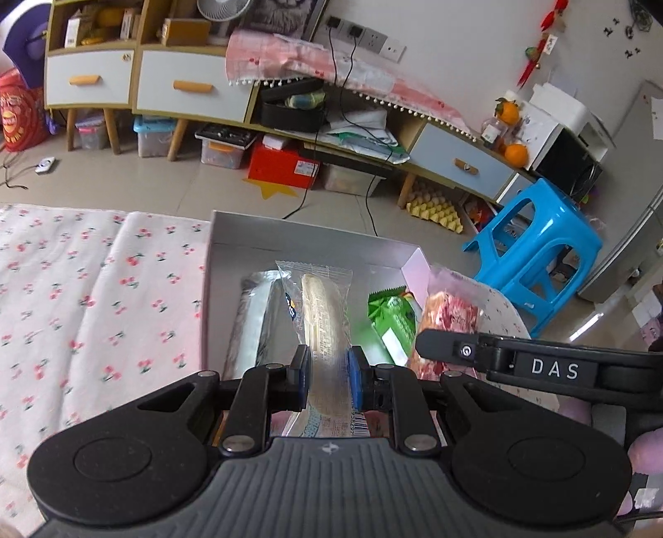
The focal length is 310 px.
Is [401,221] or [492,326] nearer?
[492,326]

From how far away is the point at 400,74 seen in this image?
78.9 centimetres

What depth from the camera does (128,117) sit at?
0.680m

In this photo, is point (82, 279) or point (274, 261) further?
point (274, 261)

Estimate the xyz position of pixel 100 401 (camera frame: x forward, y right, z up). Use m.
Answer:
(0.141, -0.141, -0.075)

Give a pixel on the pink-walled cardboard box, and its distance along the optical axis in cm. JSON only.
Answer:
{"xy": [417, 265], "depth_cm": 30.7}

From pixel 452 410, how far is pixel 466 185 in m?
0.958

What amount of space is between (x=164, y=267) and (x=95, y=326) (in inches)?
2.96

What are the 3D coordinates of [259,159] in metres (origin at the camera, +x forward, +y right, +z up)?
(0.764, -0.186, 0.325)

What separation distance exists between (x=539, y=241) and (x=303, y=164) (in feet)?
2.141

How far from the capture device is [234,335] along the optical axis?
18.5 centimetres

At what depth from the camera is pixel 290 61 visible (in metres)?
0.570

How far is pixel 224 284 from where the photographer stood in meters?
0.221

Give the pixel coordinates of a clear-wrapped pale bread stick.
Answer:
(321, 315)

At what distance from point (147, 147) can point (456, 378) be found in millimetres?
917

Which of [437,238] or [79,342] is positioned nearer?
[79,342]

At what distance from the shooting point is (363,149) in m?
0.743

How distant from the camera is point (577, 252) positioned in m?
0.616

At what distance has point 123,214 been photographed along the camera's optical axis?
23.7 cm
